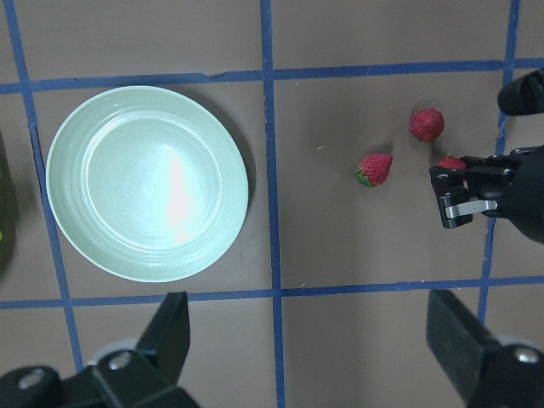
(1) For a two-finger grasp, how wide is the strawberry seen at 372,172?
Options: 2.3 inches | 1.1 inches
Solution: 1.1 inches
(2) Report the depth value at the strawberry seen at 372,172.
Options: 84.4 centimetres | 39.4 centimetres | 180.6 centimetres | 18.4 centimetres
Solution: 39.4 centimetres
